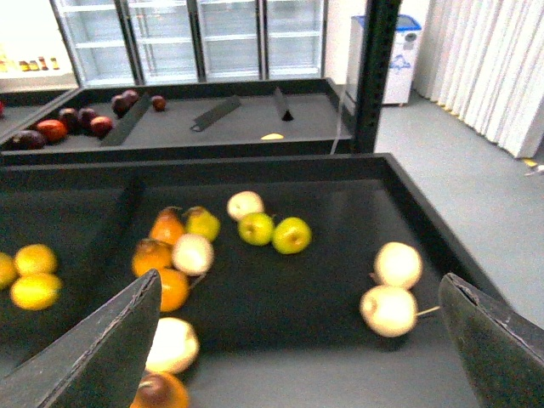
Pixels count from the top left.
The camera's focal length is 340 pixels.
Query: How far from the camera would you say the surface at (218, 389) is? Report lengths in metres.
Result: Approximately 0.463 metres.
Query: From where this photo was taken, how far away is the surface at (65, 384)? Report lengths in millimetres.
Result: Approximately 60 millimetres.
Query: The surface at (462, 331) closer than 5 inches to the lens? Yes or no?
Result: Yes.
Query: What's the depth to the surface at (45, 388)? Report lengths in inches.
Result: Approximately 2.3 inches.
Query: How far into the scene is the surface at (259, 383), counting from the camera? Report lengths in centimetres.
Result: Approximately 47.0 centimetres.
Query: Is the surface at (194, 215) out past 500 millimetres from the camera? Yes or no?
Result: Yes.
